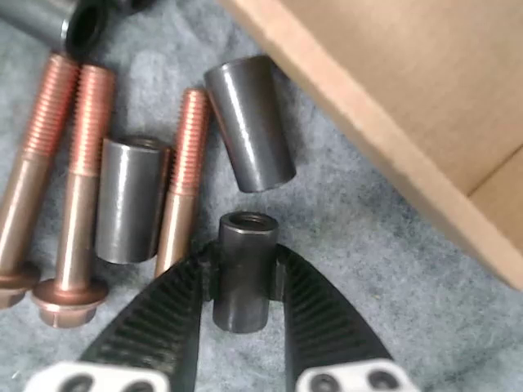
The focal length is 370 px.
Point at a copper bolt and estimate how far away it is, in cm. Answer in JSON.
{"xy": [68, 298], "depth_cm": 11.5}
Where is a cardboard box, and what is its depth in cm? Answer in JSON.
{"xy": [417, 77], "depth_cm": 12.0}
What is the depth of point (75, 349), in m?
0.137
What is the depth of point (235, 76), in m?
0.101
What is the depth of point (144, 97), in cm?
11.9
